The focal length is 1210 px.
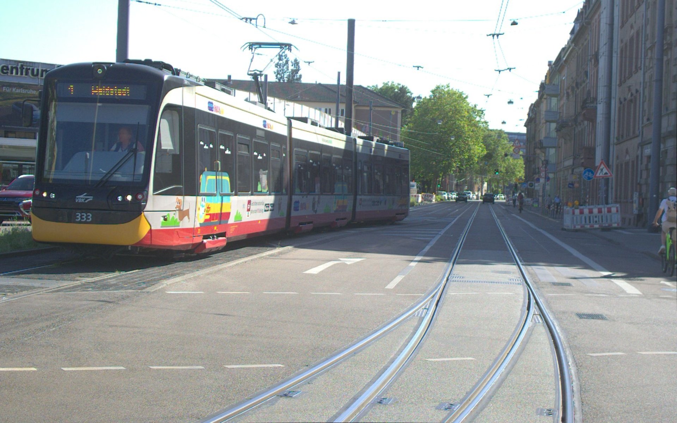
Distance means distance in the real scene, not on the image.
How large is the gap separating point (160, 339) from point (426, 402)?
3873mm

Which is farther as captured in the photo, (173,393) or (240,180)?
(240,180)

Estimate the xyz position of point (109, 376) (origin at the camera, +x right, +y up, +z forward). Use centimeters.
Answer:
(-186, -139, 995)

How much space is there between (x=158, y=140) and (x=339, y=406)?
44.1 feet

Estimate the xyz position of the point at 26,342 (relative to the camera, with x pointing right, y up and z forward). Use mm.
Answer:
(-2980, -1292, 11647)

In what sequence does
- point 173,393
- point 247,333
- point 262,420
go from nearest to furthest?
point 262,420
point 173,393
point 247,333

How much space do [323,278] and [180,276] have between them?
251 cm

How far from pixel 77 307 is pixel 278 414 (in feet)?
21.4

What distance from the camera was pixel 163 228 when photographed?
19.9 meters

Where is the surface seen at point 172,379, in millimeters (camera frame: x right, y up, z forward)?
(-1366, -1432, 10094)

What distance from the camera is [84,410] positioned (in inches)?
334

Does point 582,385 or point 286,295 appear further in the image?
point 286,295

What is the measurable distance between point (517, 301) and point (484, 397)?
866 centimetres

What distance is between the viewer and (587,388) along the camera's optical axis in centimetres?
1032

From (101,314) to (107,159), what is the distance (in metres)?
6.84

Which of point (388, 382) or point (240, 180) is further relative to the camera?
point (240, 180)

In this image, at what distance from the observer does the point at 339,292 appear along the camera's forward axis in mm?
18702

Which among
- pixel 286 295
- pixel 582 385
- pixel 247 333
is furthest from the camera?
pixel 286 295

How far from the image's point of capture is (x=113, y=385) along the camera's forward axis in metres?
9.52

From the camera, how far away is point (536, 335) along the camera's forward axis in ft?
46.1

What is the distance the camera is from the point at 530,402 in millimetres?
9423

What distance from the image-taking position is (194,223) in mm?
21160

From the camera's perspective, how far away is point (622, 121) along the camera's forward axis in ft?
237
